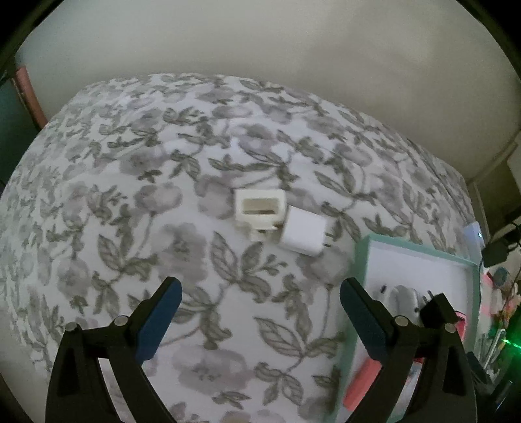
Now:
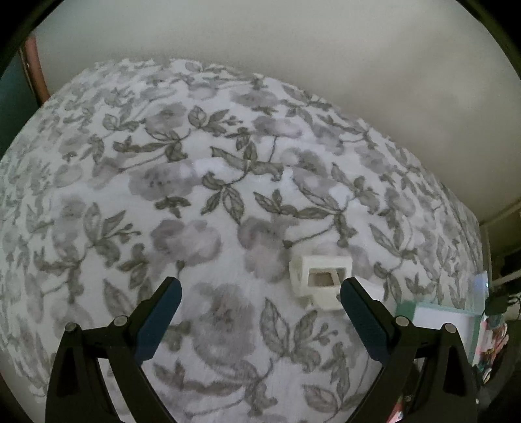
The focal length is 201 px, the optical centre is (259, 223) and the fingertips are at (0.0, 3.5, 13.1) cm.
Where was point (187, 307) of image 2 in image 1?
[155, 243]
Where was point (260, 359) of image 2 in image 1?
[212, 285]
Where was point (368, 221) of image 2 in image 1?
[313, 169]
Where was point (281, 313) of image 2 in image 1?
[228, 244]
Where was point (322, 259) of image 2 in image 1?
[253, 191]
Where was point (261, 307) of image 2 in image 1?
[211, 238]
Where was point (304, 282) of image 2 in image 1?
[238, 210]
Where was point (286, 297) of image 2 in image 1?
[232, 230]
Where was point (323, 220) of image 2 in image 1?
[266, 171]
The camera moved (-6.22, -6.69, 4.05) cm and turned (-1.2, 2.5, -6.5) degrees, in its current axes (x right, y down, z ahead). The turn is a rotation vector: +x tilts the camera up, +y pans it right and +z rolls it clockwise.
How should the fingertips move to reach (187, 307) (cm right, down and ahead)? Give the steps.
In image 1: (155, 243)
Lens distortion: too large to triangulate
Depth: about 15.2 cm
Right of the camera: about -6.2 cm
Down from the camera: about 7.1 cm
From the fingertips = (right, down, depth) - fingertips = (-6.2, 7.1, 15.2) - (0.0, 3.5, 13.1) = (-6.2, 3.6, 2.1) cm
If I closed now, would that point be between the fingertips? no
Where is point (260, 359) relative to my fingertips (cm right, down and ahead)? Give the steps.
In image 1: (212, 285)
Lens distortion: too large to triangulate
Depth: about 14.5 cm
Right of the camera: about 0.1 cm
Down from the camera: about 11.8 cm
From the fingertips = (right, down, depth) - fingertips = (0.1, 11.8, 14.5) - (0.0, 3.5, 13.1) = (0.1, 8.3, 1.4) cm
If I closed now, would that point be between the fingertips? no
